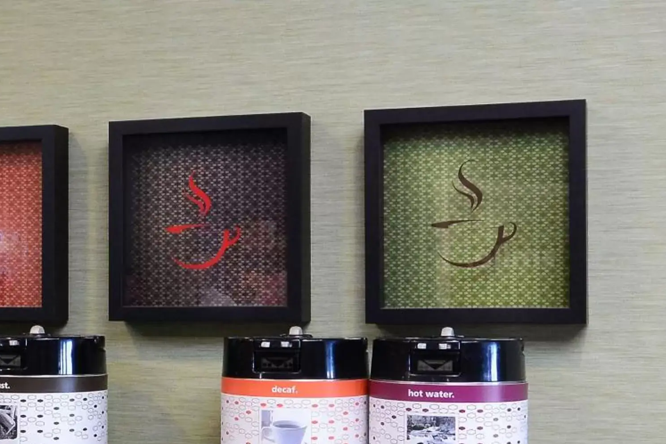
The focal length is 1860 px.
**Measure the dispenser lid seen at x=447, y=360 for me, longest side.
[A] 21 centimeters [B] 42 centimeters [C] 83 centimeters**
[A] 21 centimeters

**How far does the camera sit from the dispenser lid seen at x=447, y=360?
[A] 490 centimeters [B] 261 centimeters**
[B] 261 centimeters

